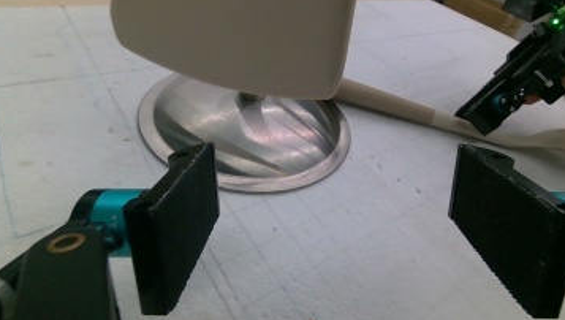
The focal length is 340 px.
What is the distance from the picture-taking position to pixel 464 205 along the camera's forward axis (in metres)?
0.098

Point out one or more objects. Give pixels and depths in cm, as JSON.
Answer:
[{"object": "stand", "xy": [244, 144], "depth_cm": 22.6}]

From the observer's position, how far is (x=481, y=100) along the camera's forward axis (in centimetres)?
26.3

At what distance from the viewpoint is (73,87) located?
0.794ft

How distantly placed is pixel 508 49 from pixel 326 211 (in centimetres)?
47.4

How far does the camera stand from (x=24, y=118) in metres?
0.213

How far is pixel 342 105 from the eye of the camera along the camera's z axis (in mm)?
287

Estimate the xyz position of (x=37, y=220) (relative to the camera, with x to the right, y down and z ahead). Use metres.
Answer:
(-0.113, 0.028, 0.165)

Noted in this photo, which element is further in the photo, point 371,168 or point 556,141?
point 556,141

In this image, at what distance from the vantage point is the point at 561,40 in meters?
0.231

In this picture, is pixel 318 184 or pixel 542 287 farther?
pixel 318 184

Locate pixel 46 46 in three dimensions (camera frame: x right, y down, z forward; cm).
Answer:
(-18.3, -8.8, 27.4)

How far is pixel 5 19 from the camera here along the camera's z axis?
29.3 cm

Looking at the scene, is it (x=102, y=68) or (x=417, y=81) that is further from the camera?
(x=417, y=81)

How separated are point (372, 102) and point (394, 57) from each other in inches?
5.32

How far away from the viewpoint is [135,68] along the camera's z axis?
27.3 centimetres

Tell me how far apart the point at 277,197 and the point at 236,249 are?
4.2cm
